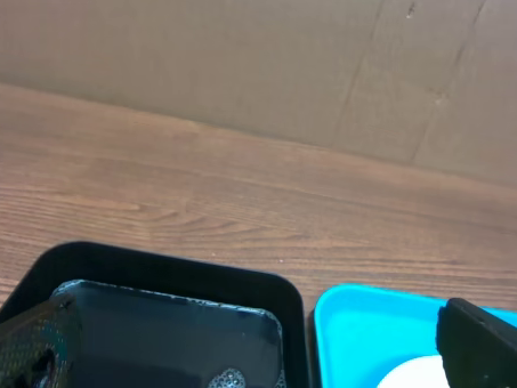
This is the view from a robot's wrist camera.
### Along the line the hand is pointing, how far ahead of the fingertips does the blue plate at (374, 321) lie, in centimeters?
16.5 cm

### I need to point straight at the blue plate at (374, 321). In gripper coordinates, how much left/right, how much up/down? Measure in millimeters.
Right 100 mm, then down 177 mm

